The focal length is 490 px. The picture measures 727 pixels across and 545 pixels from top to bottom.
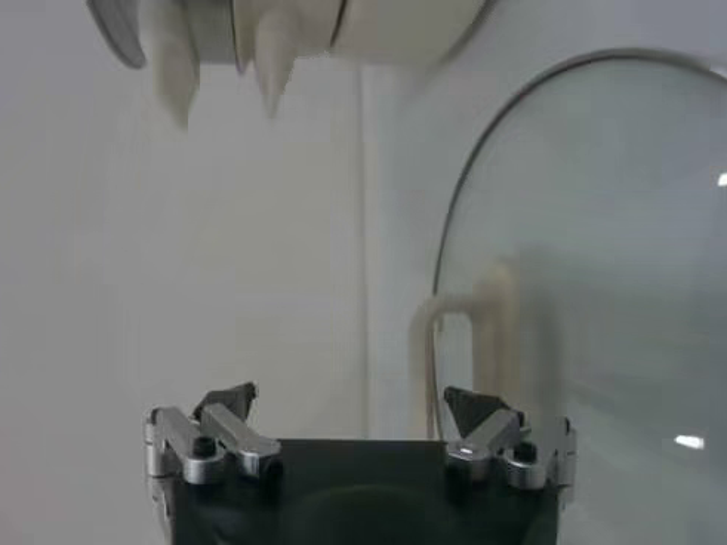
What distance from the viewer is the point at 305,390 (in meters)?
0.585

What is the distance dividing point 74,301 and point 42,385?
0.103 metres

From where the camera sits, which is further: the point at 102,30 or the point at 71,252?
the point at 71,252

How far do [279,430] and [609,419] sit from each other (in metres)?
0.441

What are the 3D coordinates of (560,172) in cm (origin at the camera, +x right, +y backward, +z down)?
(9.0, -22.9, -4.6)

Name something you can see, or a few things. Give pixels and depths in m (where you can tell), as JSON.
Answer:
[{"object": "glass", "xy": [641, 280]}, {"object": "handle", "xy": [499, 333], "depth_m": 0.288}]

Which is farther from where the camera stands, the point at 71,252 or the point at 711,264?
the point at 71,252

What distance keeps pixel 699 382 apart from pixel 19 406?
62.9cm

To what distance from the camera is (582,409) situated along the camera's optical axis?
22.5 centimetres

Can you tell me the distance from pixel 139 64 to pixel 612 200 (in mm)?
265

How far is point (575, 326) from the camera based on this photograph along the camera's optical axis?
0.226m

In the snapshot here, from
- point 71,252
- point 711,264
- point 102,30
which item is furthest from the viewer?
point 71,252

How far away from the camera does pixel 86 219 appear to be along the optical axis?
54.2 cm

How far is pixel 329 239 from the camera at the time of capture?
1.943 ft

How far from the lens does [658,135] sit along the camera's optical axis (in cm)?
18.0

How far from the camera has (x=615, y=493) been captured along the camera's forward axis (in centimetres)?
20.9

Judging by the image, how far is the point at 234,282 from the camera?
0.572m

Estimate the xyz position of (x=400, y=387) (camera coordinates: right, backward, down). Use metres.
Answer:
(0.034, -0.466, 0.109)
